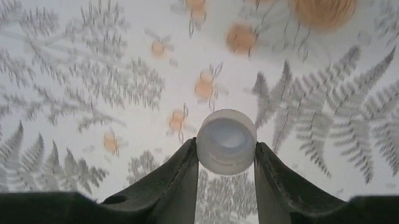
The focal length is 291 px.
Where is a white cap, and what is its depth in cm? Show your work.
Location: (227, 141)
Edges: (226, 109), (226, 175)
Apparent span = 175 - 109 = 66 px
Physical span ≈ 3.4 cm
Depth = focal length * physical span / apparent span = 291 * 3.4 / 66 = 15.0 cm
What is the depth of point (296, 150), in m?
0.218
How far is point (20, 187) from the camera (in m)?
0.270
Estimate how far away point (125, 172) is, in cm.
24.6
